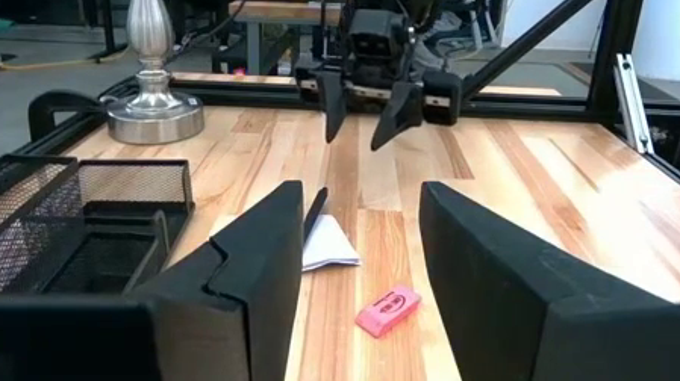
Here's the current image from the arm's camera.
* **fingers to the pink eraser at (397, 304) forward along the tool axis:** 18.3 cm
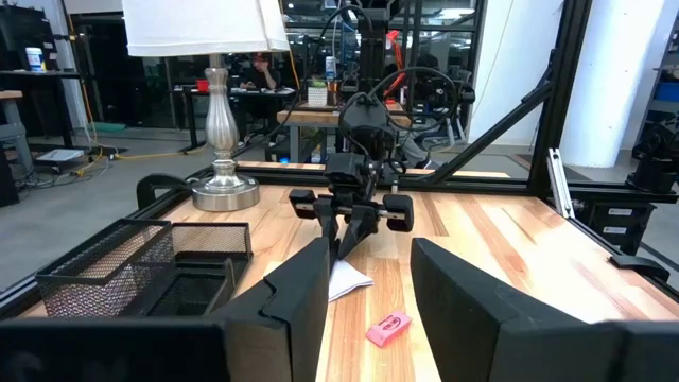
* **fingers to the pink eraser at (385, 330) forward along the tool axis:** 17.5 cm
